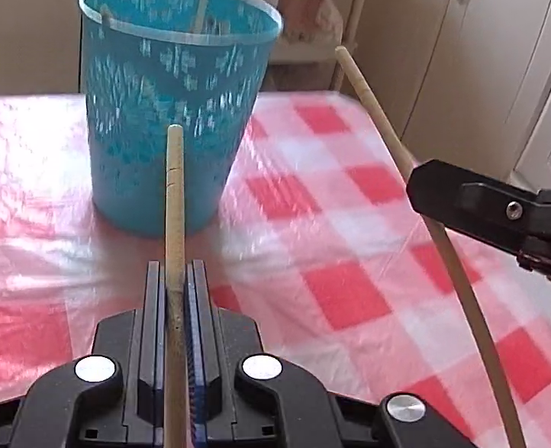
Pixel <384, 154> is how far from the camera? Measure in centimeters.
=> 50.5
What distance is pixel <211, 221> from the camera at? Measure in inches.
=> 14.3
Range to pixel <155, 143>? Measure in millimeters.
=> 273
